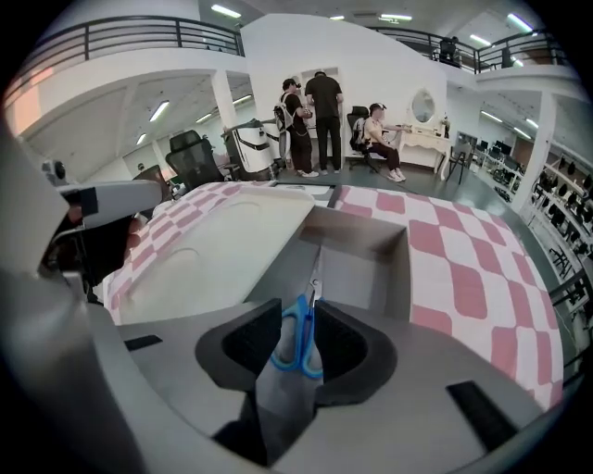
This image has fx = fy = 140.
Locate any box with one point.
357,277
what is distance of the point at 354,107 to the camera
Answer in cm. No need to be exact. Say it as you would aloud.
One hundred ninety-two centimetres.
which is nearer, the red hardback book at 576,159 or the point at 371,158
Not visible.
